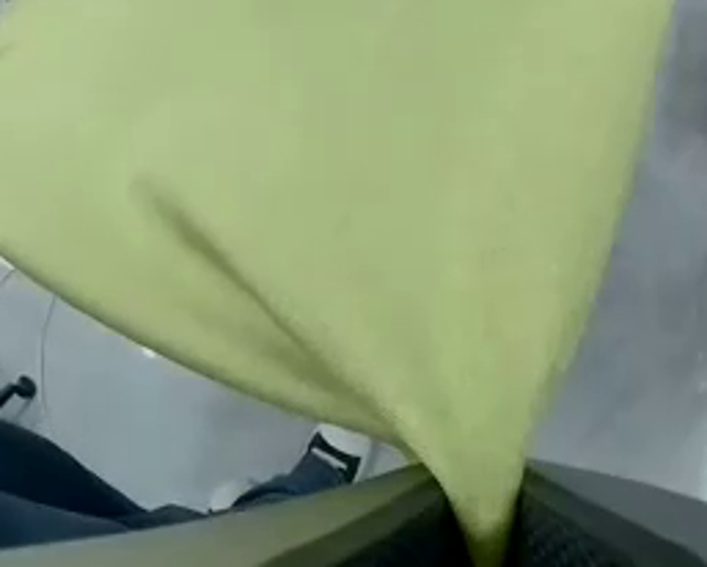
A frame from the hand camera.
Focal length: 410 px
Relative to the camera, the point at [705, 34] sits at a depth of one thousand one hundred fourteen millimetres.
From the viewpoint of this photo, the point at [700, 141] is nine hundred eighty-three millimetres away.
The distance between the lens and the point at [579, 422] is eight hundred seventy-nine millimetres.
